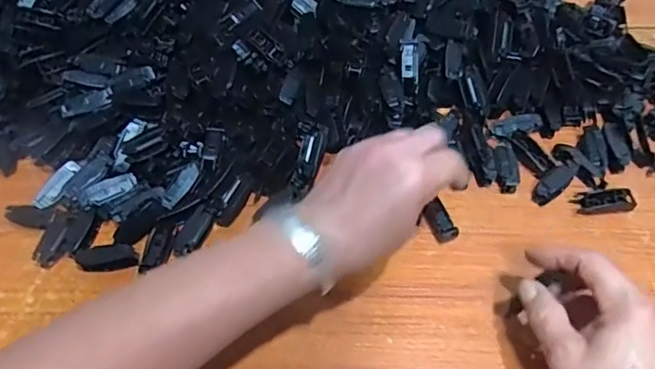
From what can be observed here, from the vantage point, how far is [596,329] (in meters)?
0.310

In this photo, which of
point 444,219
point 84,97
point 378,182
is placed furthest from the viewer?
point 84,97

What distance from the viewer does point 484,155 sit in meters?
0.460

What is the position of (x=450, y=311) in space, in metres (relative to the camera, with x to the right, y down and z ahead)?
(0.097, 0.099, 0.402)

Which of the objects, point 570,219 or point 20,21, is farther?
point 20,21

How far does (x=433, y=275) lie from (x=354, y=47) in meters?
0.203

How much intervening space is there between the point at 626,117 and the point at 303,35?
308 millimetres

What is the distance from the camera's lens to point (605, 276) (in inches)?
12.58

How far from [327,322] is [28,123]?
35.3cm

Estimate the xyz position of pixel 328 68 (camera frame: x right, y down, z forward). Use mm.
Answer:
(1, -107, 475)

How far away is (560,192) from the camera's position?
17.84 inches

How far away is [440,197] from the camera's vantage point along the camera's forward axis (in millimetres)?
459

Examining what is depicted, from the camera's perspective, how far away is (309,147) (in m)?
0.453

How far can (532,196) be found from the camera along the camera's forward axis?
0.455m

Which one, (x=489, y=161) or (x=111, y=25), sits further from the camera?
(x=111, y=25)

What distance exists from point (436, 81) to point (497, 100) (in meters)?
0.066

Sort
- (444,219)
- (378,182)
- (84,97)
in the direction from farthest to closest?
(84,97) > (444,219) > (378,182)

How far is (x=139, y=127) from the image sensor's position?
459 mm

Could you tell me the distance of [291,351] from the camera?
38.6 centimetres

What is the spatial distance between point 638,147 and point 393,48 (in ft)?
0.800

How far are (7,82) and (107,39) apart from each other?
10.7cm

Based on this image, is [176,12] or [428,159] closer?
[428,159]

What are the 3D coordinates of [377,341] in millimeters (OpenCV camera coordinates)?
(38, 119, 389)
